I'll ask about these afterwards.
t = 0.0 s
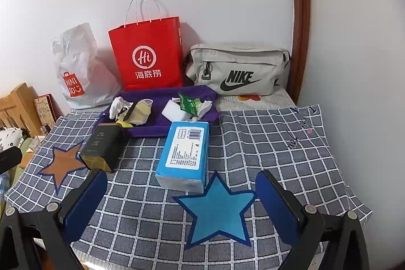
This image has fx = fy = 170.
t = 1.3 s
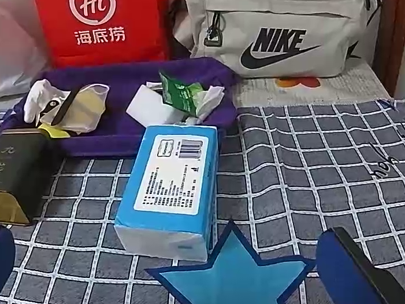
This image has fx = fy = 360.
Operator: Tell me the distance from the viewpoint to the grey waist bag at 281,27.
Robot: Approximately 56.5 cm
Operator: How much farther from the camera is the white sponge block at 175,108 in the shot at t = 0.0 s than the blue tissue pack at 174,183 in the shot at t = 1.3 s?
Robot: 11.8 cm
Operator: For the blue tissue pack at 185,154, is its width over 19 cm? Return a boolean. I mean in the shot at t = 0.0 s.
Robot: False
